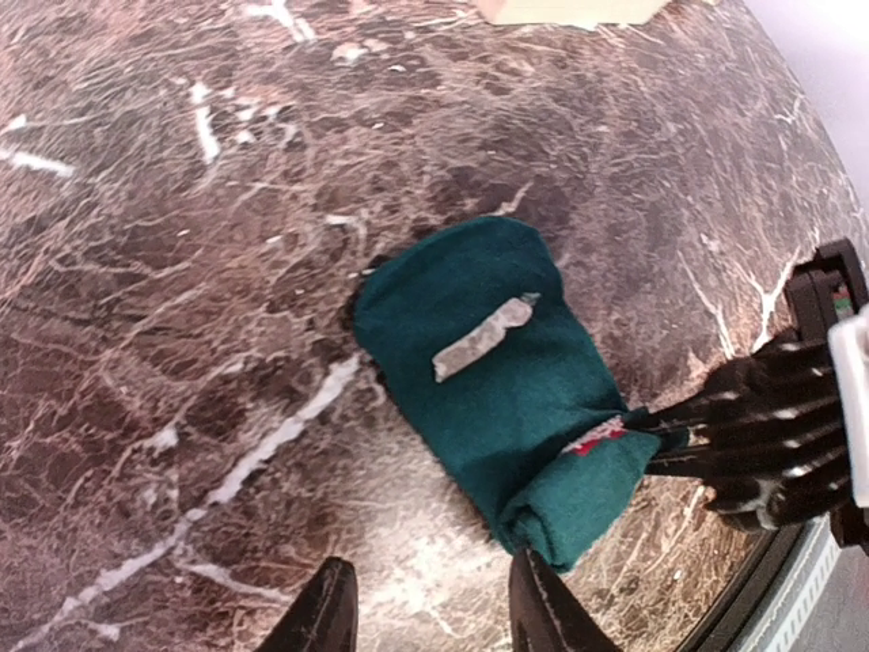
> After a 8.3 cm push forward along its pointing axis, is the end effector still shy of the teal sock? Yes or no?
no
> In which lateral direction, left or right, does the teal sock sit relative to the gripper?
Right, judging by the image.
